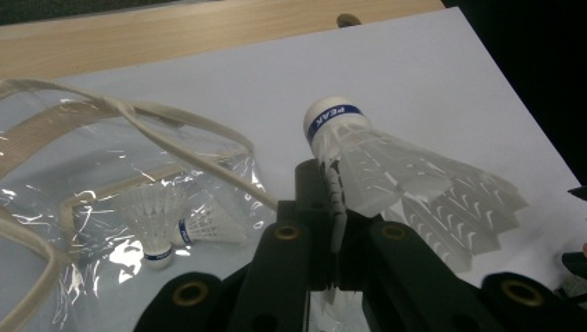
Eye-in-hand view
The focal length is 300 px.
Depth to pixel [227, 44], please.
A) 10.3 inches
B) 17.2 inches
B
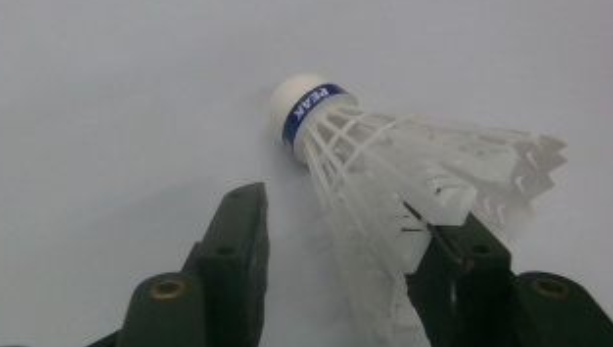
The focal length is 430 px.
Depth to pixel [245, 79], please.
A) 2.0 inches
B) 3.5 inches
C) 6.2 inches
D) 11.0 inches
C
